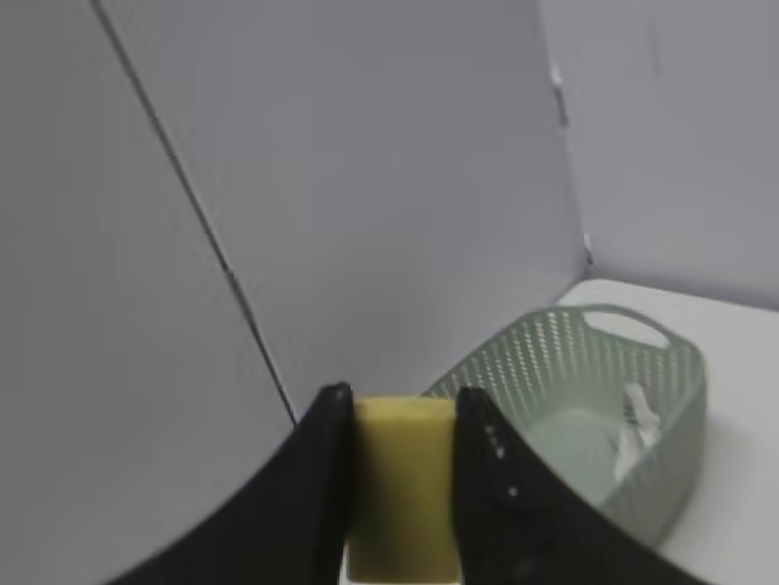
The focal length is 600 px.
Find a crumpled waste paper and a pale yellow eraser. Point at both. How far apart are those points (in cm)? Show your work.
Crumpled waste paper: pixel (646, 423), depth: about 44.7 cm
Pale yellow eraser: pixel (402, 483), depth: about 10.6 cm
Difference in the image plane: about 20.3 cm
Depth difference = 44.7 - 10.6 = 34.1 cm
Straight-line distance = sqrt(difference in the image plane^2 + depth difference^2) = sqrt(20.3^2 + 34.1^2) = 39.7 cm
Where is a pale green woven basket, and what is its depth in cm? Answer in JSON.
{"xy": [583, 414], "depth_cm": 50.5}
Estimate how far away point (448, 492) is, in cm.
10.7
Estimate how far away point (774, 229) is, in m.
0.540
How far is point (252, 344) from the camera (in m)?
0.437
